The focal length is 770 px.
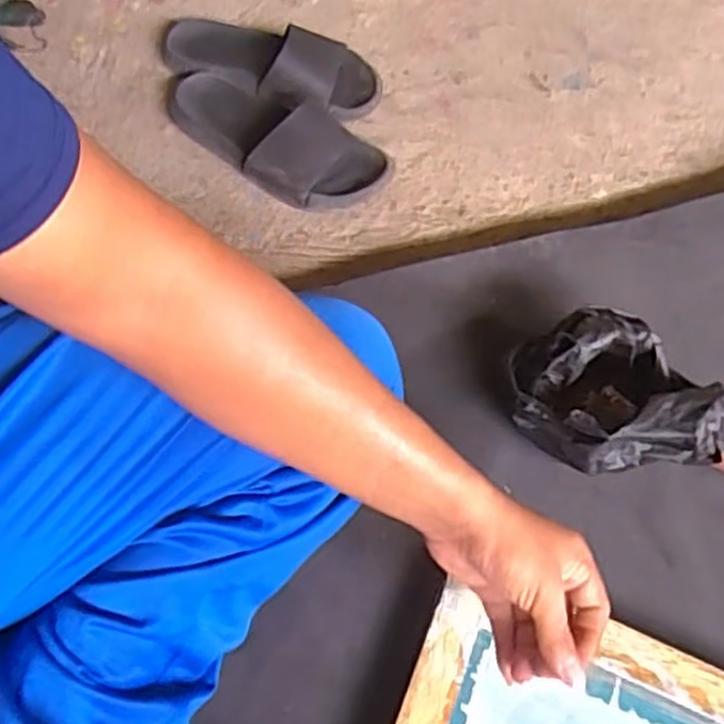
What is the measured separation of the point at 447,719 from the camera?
57.8 centimetres

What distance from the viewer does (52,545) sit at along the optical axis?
50.2cm

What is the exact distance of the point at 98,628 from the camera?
0.530m

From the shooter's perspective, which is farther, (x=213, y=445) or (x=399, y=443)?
(x=213, y=445)

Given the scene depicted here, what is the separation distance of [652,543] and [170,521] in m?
0.412

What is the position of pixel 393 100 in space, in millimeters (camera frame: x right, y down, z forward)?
(39, -323, 924)

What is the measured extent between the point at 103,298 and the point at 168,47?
2.084 feet

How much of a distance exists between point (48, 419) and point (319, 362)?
194 millimetres

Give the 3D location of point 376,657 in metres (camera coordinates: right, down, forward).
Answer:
(0.011, 0.230, 0.633)

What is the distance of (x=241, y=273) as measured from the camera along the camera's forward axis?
1.404ft

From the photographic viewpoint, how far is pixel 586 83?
978 mm

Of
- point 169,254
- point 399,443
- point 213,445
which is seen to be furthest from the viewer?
point 213,445

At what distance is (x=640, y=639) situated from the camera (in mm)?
616

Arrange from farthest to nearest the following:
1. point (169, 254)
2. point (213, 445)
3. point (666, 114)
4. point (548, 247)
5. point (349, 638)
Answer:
point (666, 114) → point (548, 247) → point (349, 638) → point (213, 445) → point (169, 254)

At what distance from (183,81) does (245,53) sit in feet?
0.267

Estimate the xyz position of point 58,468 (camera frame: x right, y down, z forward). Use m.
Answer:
(-0.199, 0.069, 0.507)

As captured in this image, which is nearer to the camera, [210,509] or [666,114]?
[210,509]

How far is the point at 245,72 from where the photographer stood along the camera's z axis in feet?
2.874

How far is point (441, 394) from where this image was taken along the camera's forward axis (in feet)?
2.454

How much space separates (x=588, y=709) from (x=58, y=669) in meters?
0.389

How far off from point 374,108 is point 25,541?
2.040 ft

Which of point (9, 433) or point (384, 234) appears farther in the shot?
point (384, 234)

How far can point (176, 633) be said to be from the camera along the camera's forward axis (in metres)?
0.537
